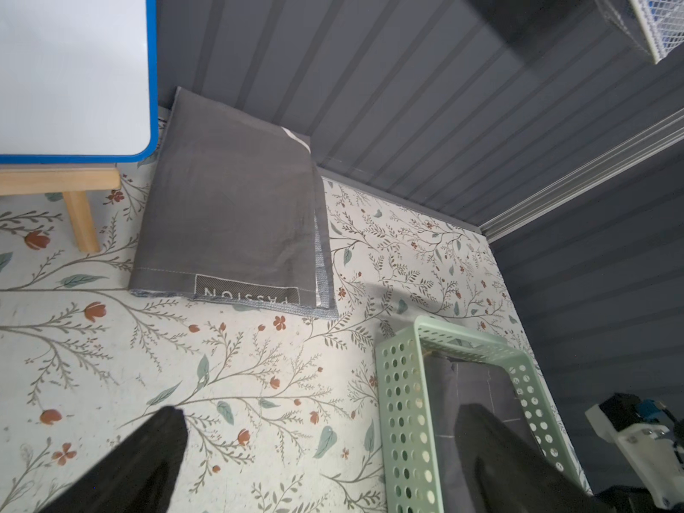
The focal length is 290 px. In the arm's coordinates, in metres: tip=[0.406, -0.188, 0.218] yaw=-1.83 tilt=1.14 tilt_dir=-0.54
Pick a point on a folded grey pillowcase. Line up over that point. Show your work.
Folded grey pillowcase: at (231, 213)
Spot straight below the gripper: (193, 446)
Error right in the image ~ -0.011 m (as if seen from straight overhead; perspective puts the point's pixel right of the landing spot)
Error up in the image ~ 0.211 m
Image right, in the arm's axes = (cos(yaw), sin(yaw)) = (cos(-1.83), sin(-1.83)) = (-0.256, -0.967)
Image up, in the arm's axes = (-sin(yaw), cos(yaw)) = (0.967, -0.256)
Move = error right * image right + error up * image up = -0.011 * (-0.256, -0.967) + 0.211 * (0.967, -0.256) = (0.207, -0.043) m
Goal = tip + move = (0.406, -0.188) + (0.207, -0.043) = (0.613, -0.231) m
Length of the move = sqrt(0.207**2 + (-0.043)**2) = 0.211 m
Already lined up (within 0.02 m)? 0.211 >= 0.02, so no
